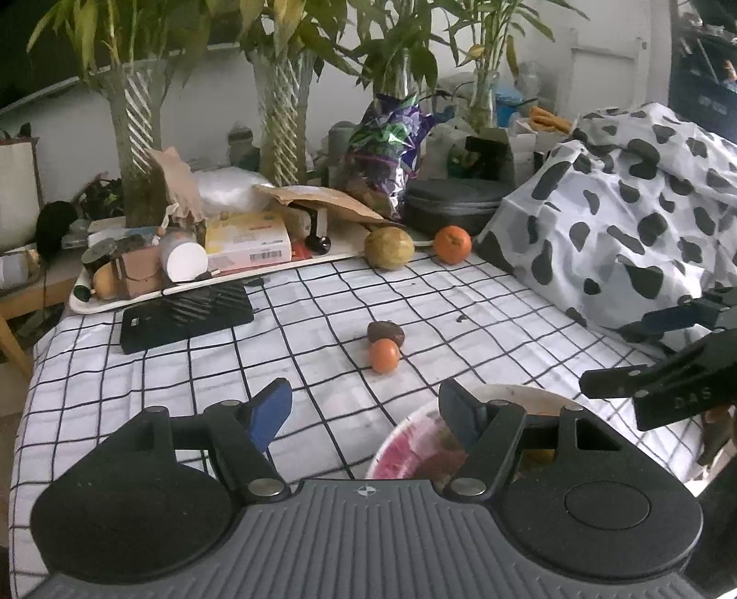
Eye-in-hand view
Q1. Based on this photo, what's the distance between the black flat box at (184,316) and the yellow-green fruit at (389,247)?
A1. Approx. 24.6 cm.

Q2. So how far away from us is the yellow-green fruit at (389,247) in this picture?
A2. Approx. 40.6 cm.

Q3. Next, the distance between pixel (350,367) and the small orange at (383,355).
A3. Approx. 3.2 cm.

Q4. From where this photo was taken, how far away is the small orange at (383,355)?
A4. Approx. 27.9 cm.

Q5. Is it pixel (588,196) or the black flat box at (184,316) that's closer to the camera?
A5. The black flat box at (184,316).

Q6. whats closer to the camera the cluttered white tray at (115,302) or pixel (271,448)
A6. Pixel (271,448).

